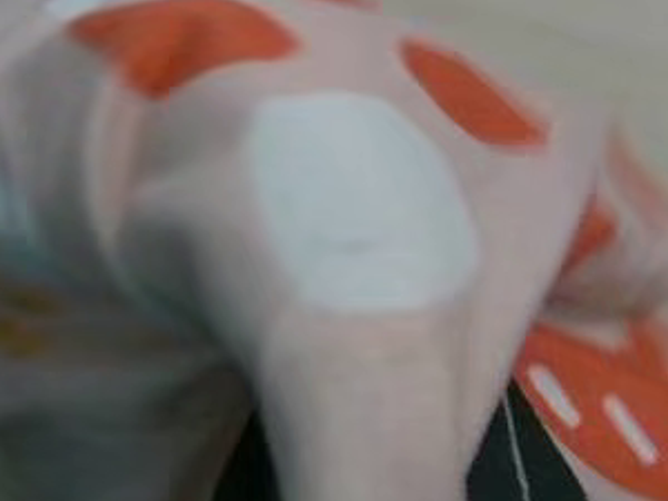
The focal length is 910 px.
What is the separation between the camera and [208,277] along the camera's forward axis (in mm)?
75

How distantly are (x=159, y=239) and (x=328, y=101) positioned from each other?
2.2cm

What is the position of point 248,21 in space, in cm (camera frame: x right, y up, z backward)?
(-1.1, 2.8, -11.0)

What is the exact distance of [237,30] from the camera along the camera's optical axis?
0.11 metres

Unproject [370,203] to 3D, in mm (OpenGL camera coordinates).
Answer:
(3, 4, -78)

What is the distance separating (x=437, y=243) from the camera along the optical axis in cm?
7.8

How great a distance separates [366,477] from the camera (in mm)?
67

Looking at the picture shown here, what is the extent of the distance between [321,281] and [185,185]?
0.02 m

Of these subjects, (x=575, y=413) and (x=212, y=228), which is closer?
(x=212, y=228)

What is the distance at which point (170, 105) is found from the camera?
98mm

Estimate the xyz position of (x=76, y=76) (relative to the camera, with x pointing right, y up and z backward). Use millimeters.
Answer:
(-34, 23, -117)

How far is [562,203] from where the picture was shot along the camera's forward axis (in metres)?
0.11

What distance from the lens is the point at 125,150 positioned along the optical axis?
100mm

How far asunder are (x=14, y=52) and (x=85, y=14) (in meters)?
0.02

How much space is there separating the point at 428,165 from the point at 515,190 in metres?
0.02

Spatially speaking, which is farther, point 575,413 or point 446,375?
point 575,413

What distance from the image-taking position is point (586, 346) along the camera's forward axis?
0.12 m

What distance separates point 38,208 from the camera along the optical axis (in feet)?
0.35
